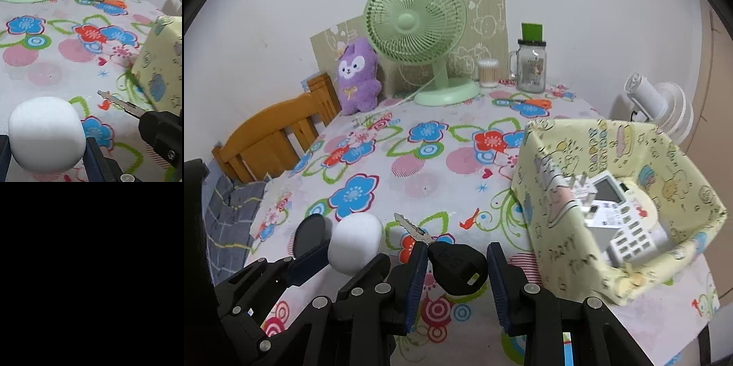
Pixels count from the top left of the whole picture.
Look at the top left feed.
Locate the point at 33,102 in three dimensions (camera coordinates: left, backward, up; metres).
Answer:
(0.037, -0.119, -0.008)

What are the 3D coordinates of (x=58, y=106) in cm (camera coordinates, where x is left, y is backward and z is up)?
(2.0, -12.1, -1.0)

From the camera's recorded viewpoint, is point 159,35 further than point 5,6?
No

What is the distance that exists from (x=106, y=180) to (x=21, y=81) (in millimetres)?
188

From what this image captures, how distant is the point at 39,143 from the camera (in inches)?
4.06

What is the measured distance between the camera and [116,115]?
0.222 meters

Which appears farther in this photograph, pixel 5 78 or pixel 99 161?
pixel 5 78

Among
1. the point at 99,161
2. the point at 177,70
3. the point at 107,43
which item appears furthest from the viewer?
the point at 107,43

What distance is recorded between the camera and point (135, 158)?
188mm

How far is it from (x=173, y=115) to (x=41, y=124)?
0.092 metres

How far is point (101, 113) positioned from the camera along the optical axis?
220 millimetres

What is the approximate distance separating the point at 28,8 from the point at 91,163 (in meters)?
0.389

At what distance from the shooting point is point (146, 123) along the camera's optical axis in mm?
115

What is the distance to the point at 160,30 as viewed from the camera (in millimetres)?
199

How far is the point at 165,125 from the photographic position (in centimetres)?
10.0

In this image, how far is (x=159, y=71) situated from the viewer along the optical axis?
215 mm

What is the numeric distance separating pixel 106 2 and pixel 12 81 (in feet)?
1.180
